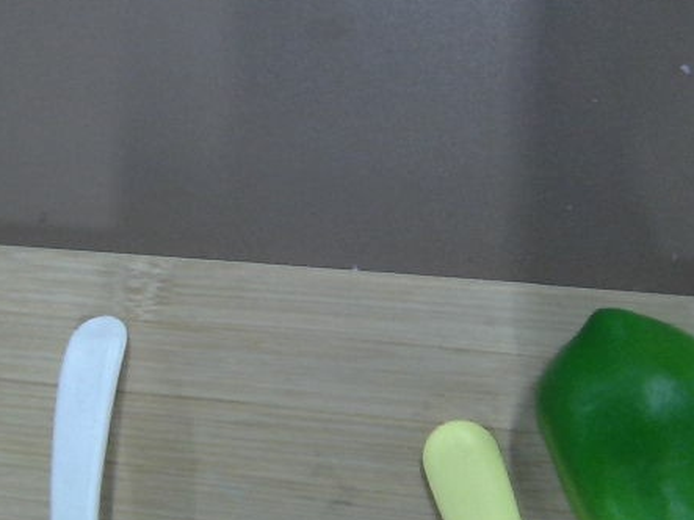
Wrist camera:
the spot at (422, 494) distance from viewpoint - 21 centimeters
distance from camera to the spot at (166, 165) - 24 centimeters
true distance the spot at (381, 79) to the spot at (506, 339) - 9 centimeters
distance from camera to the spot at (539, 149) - 23 centimeters
